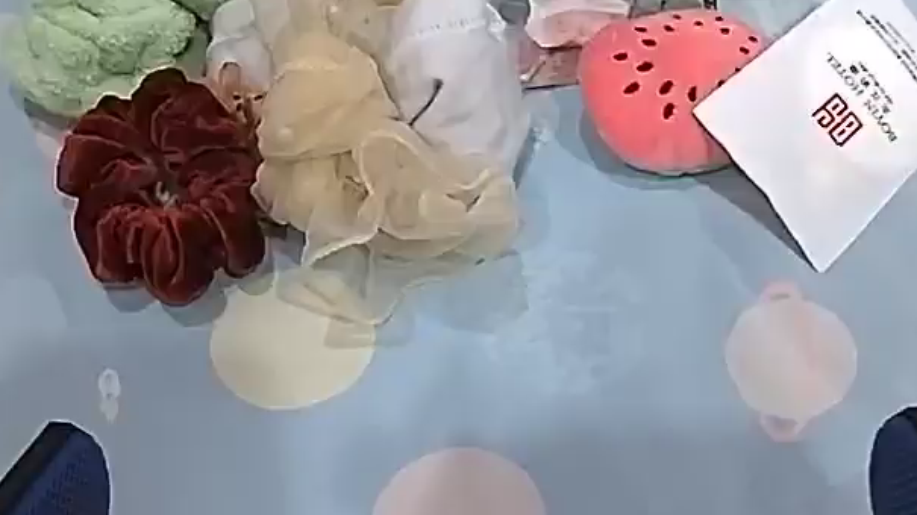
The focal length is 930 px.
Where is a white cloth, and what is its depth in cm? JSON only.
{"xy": [449, 70], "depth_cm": 28.9}
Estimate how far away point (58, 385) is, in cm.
28.0
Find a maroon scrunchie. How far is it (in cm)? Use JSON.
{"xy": [155, 171], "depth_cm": 30.6}
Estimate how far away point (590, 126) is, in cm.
33.3
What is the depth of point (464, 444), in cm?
25.7
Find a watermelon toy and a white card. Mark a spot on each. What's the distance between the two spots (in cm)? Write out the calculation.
Watermelon toy: pixel (650, 70), depth ≈ 29.8 cm
White card: pixel (854, 97), depth ≈ 30.3 cm
Gap in the image plane ≈ 7.4 cm
Depth gap = 30.3 - 29.8 = 0.5 cm
Distance = sqrt(gap in the image plane^2 + depth gap^2) = sqrt(7.4^2 + 0.5^2) = 7.4 cm
